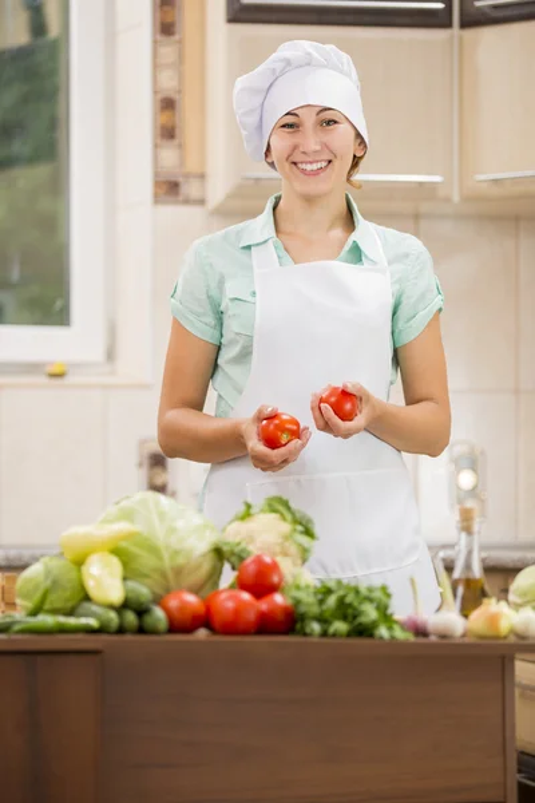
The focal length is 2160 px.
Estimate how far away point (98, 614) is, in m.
3.00
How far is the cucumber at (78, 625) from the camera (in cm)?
299.0
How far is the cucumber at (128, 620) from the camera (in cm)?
301.2
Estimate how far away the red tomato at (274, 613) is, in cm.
302.8
